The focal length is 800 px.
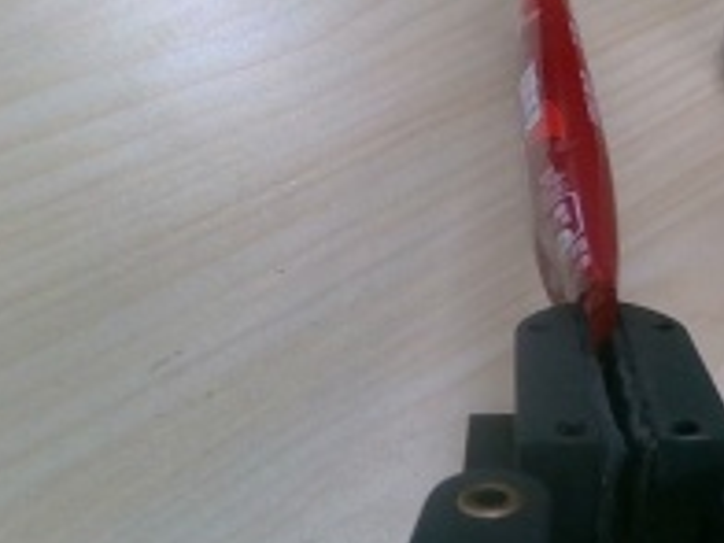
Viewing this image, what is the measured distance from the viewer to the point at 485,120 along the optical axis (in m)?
0.195

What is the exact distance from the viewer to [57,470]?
0.477 ft

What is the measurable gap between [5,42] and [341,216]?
0.092 metres

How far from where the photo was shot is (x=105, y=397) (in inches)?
6.04

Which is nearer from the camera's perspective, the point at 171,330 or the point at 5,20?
the point at 171,330

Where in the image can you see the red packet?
(567, 171)

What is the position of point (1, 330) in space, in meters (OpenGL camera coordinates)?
(-0.065, -0.011, -0.161)

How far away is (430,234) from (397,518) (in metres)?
0.063

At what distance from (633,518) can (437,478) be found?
6.9 cm

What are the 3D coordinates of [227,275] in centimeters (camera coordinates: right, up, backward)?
(-2.6, -0.1, -16.8)

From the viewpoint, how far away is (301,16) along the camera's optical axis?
0.216 m

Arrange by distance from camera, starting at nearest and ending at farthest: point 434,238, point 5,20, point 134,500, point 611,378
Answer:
point 611,378, point 134,500, point 434,238, point 5,20

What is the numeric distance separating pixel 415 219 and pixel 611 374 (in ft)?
0.293

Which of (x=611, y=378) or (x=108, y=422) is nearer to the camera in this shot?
(x=611, y=378)

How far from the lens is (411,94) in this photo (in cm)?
20.0

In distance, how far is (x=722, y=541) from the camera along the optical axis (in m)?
0.066

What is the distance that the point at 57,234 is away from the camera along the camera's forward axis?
0.175 m

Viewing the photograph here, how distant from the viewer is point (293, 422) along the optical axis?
150 millimetres
